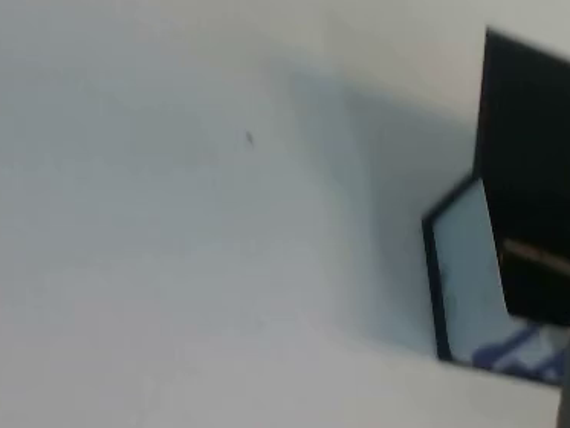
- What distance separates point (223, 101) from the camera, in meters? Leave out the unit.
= 0.344
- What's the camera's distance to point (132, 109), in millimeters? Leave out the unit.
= 321
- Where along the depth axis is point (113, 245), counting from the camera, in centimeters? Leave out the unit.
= 28.6
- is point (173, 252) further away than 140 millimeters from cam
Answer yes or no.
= yes
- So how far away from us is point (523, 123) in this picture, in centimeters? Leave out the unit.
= 34.5
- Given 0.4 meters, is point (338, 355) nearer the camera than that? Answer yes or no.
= yes
